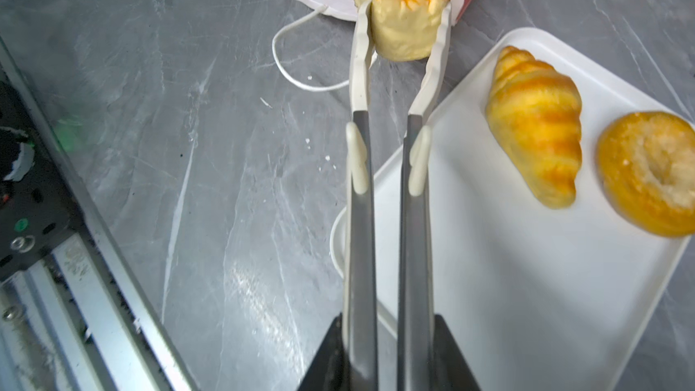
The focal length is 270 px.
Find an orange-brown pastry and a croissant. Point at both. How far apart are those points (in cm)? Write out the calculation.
Orange-brown pastry: pixel (661, 174), depth ≈ 22.0 cm
Croissant: pixel (533, 109), depth ≈ 22.5 cm
Offset in the image plane ≈ 11.2 cm
Depth offset = 22.5 - 22.0 = 0.5 cm
Straight-line distance = √(offset in the image plane² + depth offset²) = √(11.2² + 0.5²) = 11.2 cm
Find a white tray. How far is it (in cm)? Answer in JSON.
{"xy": [549, 283], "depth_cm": 22.0}
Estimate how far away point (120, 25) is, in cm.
32.4
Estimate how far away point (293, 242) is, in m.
0.238
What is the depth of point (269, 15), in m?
0.325
